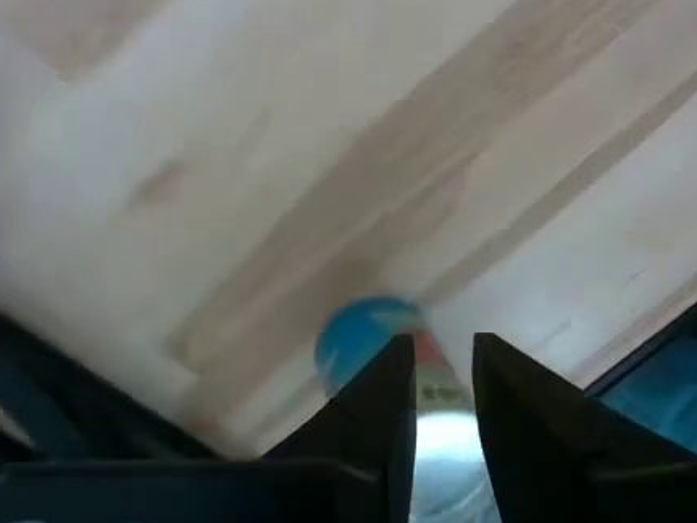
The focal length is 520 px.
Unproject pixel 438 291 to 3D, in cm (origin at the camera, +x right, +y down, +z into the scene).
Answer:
(5.0, 1.7, 28.8)

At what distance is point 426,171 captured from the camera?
258 mm

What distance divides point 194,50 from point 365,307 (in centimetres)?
14.2

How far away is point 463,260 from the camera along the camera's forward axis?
0.284 m

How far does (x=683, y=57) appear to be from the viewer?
0.859 ft

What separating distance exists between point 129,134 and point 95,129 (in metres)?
0.013

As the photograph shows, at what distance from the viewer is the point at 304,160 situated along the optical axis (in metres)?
0.244

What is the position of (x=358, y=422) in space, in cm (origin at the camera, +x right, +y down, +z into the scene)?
(0.1, 2.1, 6.8)

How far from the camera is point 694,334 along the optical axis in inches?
13.34

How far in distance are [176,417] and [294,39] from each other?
0.648ft

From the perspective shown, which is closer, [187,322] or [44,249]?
[44,249]

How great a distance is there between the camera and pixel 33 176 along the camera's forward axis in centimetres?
22.4

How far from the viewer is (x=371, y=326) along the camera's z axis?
0.850 ft

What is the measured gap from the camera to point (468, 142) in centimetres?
25.7

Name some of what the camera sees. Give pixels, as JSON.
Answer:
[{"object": "blue-topped can", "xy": [365, 341]}]

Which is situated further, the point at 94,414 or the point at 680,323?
the point at 680,323

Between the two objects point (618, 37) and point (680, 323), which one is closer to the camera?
point (618, 37)
